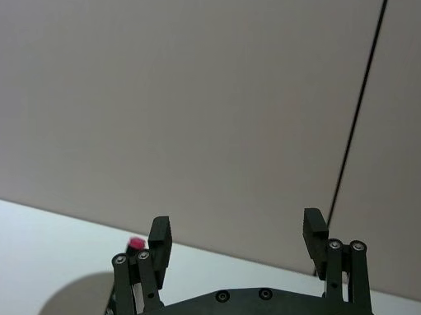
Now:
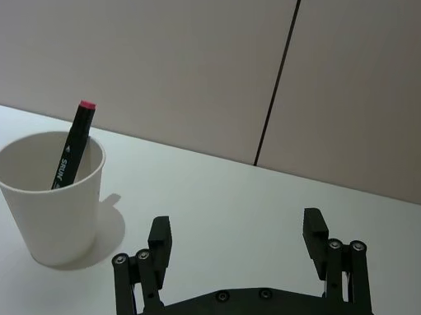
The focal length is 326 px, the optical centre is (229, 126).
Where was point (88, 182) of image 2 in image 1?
out of view
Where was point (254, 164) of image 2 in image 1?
hidden
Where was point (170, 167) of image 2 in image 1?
hidden
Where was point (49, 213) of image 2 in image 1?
out of view
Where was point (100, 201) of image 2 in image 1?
out of view
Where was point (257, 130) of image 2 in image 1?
hidden
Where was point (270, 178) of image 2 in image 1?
hidden
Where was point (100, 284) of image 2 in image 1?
out of view
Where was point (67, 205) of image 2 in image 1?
out of view
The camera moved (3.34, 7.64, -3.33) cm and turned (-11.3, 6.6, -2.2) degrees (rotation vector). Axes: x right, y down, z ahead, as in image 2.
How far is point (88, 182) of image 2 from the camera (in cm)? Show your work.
Same point in image 1: out of view, so can't triangulate
Depth by eye: about 28.3 cm
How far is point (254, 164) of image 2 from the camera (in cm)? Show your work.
Same point in image 1: hidden, so can't triangulate
Depth by eye: about 51.9 cm
